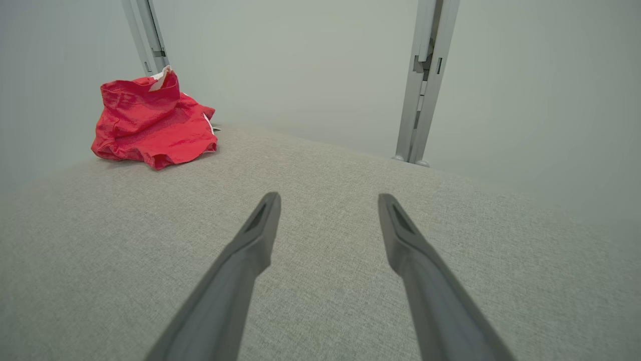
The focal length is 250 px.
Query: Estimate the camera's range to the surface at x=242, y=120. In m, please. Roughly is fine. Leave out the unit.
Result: 0.96
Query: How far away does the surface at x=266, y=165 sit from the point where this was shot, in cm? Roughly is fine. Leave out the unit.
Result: 39
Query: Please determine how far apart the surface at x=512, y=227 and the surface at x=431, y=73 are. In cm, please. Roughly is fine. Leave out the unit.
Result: 44
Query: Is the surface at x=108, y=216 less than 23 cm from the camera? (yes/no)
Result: No
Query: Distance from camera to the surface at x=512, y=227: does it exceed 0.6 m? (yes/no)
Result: No
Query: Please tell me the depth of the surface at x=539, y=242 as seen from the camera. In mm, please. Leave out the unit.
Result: 252
